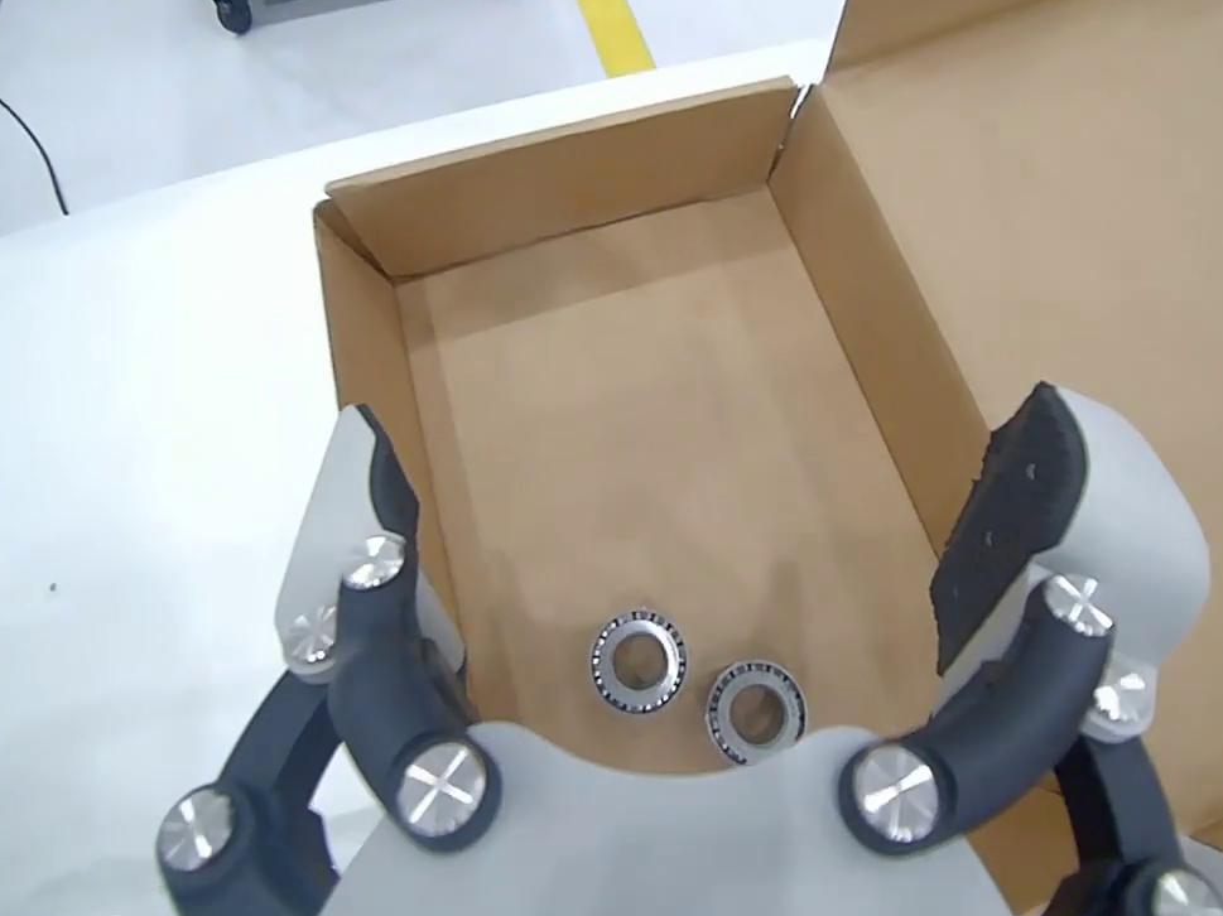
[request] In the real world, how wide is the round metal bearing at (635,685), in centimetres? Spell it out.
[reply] four centimetres
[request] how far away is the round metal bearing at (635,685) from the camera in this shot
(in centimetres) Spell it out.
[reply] twenty-three centimetres
